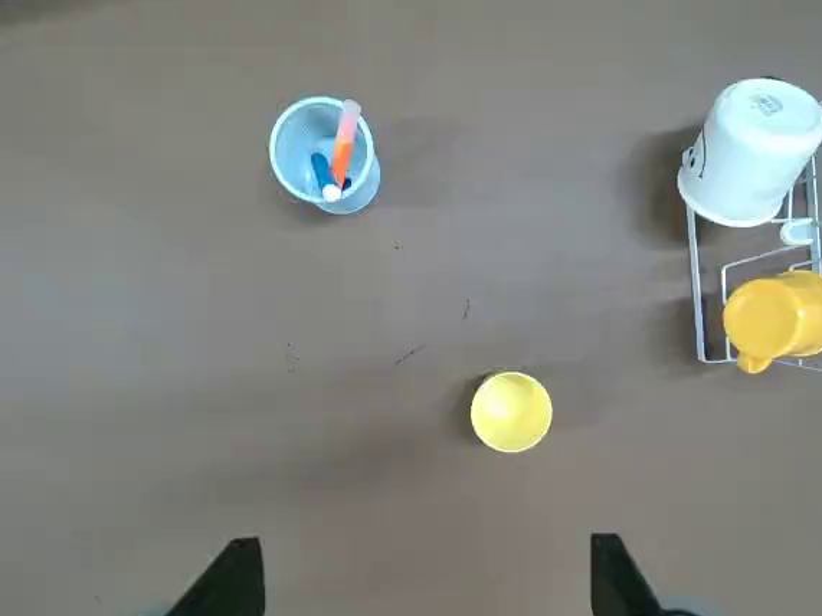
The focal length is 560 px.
Scanning this image right to left, as in Arabic, would you reach the yellow cup at (785, 314) before or after the centre? -> before
If you sort the blue cup at (305, 127) and the yellow cup at (785, 314) by negative x ascending, which is at index 0, the yellow cup at (785, 314) or the blue cup at (305, 127)? -> the yellow cup
If I want a cropped picture showing the bright-yellow plastic cup at (510, 408) without the blue cup at (305, 127), should I cut from the right or left side? -> left
